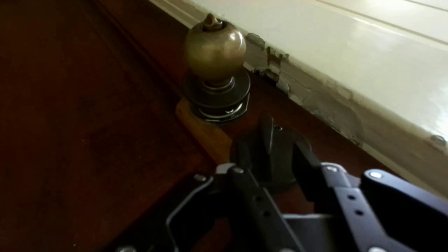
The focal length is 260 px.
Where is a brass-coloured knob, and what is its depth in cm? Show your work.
Location: (215, 42)
Endpoints: (194, 26), (235, 74)
Span in pixels = sqrt((235 - 194)**2 + (74 - 26)**2) = 63 px
Real span ~ 5.1 cm
Distance = focal length * real span / span in pixels = 260 * 5.1 / 63 = 21.0 cm
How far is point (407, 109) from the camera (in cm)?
18.5
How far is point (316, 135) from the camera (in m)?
0.22
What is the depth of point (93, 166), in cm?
24.0
